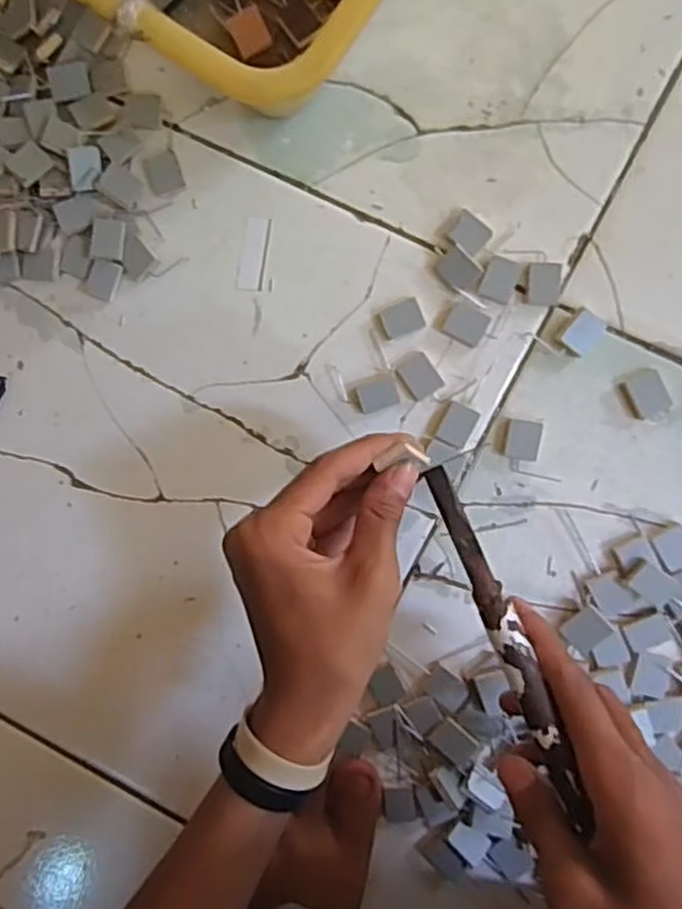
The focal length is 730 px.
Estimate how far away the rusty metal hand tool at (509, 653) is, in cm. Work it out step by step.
Edges: (435, 465), (592, 836)
Physical span parallel to the image plane ≈ 18.6 cm
Span in the image = √((592 - 435)² + (836 - 465)²) = 403 px
Distance = focal length · physical span / span in the image = 730 · 18.6 / 403 = 33.7 cm
